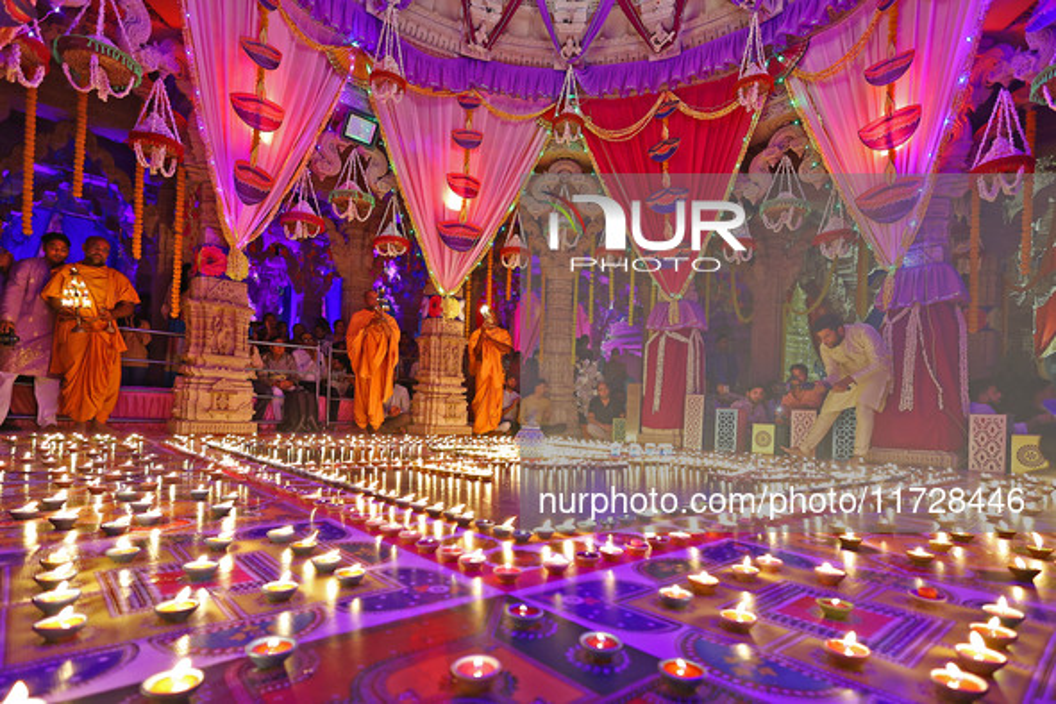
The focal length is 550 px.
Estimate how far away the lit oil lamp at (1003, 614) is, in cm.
157.5
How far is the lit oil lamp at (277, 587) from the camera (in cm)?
161.7
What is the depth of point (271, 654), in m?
1.20
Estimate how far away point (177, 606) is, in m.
1.45
